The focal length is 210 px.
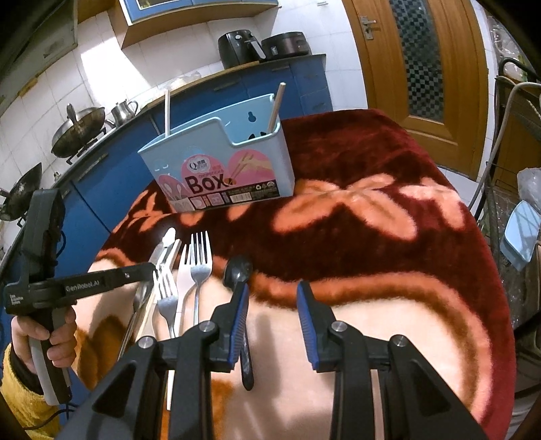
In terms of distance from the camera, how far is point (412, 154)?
8.71 inches

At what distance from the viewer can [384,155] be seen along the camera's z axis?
238 millimetres

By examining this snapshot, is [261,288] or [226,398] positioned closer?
[226,398]

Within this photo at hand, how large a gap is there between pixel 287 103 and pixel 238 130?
100.1cm

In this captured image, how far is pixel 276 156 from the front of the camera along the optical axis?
21.2 cm

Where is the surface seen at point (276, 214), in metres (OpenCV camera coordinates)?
(0.005, -0.021, 0.217)

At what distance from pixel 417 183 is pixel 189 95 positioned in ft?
2.743

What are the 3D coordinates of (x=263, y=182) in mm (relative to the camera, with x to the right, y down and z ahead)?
(-8, -60, 232)

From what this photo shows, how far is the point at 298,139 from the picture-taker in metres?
0.343

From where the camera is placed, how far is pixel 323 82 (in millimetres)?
1150

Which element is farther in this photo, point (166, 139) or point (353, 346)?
point (166, 139)

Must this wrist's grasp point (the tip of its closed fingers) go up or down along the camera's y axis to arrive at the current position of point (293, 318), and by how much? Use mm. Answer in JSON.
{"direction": "down", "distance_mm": 21}

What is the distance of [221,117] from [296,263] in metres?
0.205

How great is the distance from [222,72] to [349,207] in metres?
0.879

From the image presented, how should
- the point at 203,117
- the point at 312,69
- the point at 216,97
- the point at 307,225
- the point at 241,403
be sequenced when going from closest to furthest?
1. the point at 241,403
2. the point at 307,225
3. the point at 203,117
4. the point at 216,97
5. the point at 312,69

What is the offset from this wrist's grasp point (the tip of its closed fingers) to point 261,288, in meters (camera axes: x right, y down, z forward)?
(-0.009, 0.005, 0.031)

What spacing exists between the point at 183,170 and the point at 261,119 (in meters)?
0.114

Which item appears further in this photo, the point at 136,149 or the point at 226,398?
the point at 136,149

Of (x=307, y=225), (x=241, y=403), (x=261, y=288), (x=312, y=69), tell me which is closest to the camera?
(x=241, y=403)

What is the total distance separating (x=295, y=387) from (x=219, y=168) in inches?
8.62

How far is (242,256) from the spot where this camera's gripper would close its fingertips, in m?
0.064

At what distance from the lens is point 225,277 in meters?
0.173

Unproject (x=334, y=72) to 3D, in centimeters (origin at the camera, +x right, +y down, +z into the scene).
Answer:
(45.1, -115.1, 108.4)

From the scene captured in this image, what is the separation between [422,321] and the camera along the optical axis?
0.331 feet

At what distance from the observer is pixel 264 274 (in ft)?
0.551

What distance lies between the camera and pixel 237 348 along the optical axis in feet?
0.250

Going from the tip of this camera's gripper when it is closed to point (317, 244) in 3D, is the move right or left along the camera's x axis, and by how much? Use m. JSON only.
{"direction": "right", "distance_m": 0.038}
